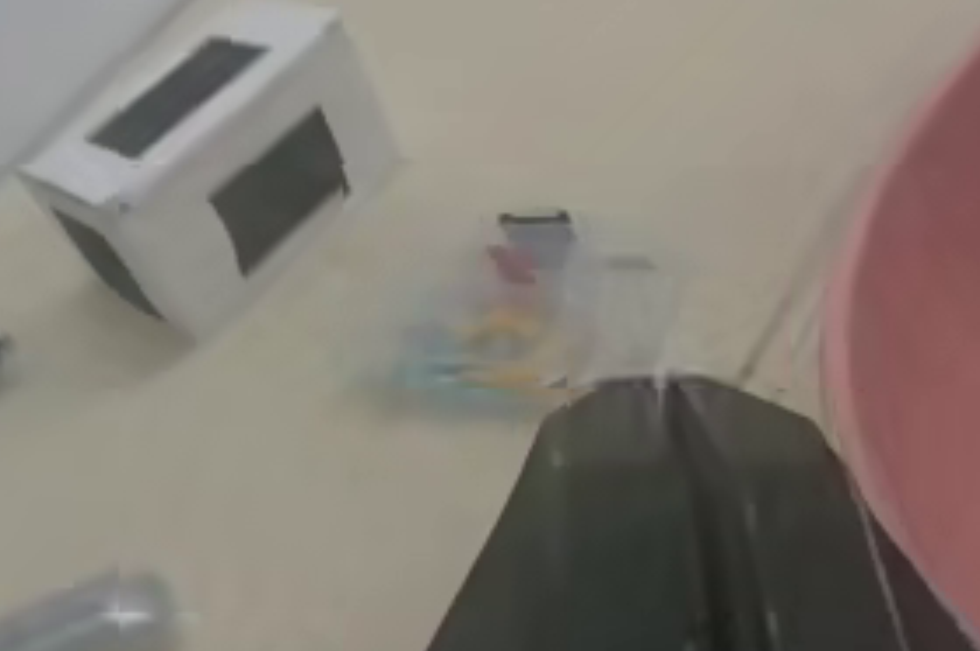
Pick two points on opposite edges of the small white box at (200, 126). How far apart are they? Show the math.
Actual span ≈ 9.2 cm
Edges: (141, 61), (306, 243)
Span in the image = √((306 − 141)² + (243 − 61)²) = 246 px
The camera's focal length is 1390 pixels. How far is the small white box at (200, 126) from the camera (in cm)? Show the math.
Distance = focal length × actual span ÷ span in the image = 1390 × 9.2 ÷ 246 = 52.0 cm
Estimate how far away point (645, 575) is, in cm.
7.1
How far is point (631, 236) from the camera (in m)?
0.466
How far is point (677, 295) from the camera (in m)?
0.437
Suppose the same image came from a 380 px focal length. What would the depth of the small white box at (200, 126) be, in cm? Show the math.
Distance = focal length × actual span ÷ span in the image = 380 × 9.2 ÷ 246 = 14.2 cm
